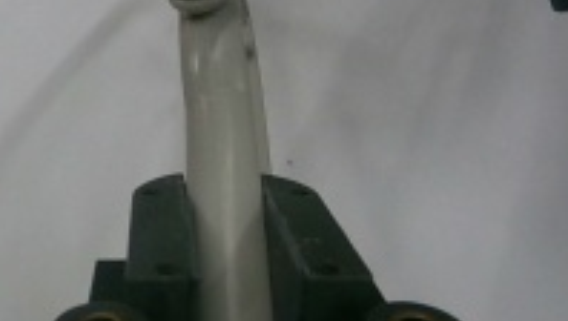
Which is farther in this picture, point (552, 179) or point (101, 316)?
point (552, 179)

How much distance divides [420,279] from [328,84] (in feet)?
0.36

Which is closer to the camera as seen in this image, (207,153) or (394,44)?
(207,153)

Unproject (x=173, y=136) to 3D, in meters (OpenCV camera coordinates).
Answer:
(-0.053, -0.012, 0.292)

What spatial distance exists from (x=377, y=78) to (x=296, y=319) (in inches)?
10.55

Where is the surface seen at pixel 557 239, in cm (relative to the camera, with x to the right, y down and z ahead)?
(11.7, 3.5, 29.5)

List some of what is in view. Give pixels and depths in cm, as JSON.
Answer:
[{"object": "bar", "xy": [222, 127], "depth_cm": 11.1}]

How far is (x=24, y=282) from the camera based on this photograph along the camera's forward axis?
0.24 m

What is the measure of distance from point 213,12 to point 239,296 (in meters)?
0.06

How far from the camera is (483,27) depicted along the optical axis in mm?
373

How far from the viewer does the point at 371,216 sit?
285 millimetres

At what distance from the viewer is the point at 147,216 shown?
0.09 m

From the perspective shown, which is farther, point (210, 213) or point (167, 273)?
point (210, 213)

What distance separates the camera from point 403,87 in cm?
33.5

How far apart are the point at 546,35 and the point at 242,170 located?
316mm

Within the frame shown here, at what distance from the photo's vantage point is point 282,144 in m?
0.30

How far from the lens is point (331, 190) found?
11.40 inches

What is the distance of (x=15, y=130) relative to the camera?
0.28 metres
